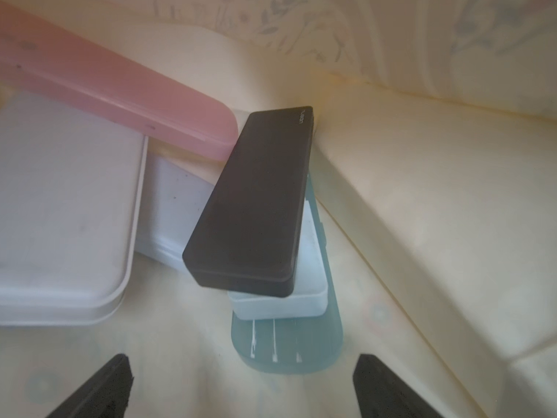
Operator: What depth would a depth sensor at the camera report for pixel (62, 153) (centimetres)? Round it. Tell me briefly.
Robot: About 12 cm from the camera.
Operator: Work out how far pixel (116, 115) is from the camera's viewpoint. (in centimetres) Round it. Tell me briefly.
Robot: It's about 15 cm away.
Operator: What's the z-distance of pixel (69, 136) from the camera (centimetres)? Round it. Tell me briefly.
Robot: Maybe 13 cm.
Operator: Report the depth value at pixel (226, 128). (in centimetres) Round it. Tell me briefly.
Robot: About 20 cm.
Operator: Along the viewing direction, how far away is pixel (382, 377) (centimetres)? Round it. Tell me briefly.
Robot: Maybe 8 cm.
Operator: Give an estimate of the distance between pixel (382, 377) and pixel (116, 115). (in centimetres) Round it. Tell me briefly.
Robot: Close to 19 cm.
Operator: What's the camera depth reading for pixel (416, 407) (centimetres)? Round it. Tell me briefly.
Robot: 7 cm.
